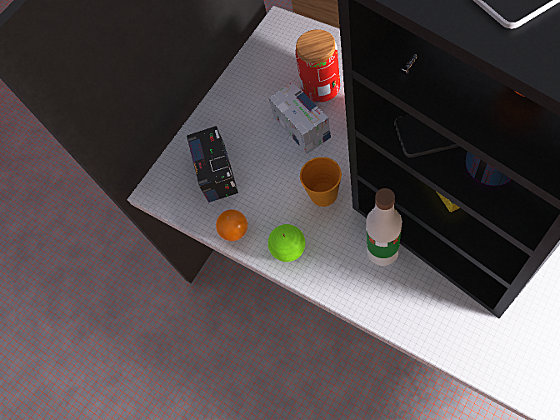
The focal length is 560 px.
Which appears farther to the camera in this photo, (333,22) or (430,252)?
(333,22)

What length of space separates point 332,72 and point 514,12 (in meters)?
0.65

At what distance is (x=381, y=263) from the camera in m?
1.06

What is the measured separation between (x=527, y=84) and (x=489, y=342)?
0.59 m

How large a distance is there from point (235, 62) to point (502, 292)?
788 millimetres

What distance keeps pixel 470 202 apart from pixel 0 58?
725 mm

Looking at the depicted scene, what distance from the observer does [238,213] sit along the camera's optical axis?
1.11m

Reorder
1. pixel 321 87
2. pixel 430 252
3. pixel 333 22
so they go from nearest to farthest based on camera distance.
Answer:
pixel 430 252, pixel 321 87, pixel 333 22

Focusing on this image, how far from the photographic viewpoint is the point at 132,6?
1.05 meters

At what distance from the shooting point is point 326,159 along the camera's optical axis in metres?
1.10

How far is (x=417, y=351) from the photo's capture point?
0.99 meters

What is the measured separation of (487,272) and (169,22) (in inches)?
30.73

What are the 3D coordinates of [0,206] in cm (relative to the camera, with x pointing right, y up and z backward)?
(-99.1, 1.3, -200.6)

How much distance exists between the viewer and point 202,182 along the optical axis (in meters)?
1.12

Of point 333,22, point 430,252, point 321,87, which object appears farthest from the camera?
point 333,22

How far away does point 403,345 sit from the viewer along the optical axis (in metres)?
1.00

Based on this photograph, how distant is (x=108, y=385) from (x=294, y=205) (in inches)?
35.79

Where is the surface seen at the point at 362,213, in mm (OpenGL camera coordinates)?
(163, -7, -1119)

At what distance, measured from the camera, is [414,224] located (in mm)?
1081

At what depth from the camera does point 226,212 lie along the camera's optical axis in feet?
3.65

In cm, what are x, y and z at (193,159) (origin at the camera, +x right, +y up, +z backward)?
(-17.6, 10.3, -115.2)
